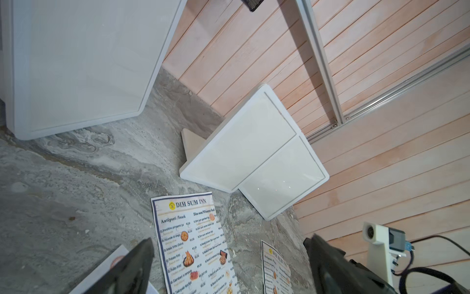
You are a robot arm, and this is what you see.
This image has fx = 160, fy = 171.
- With axes x forward, y left, z up, give the vector in cm that goes from the camera to the DIM SUM INN menu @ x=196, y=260.
= (25.9, 5.4, -16.3)
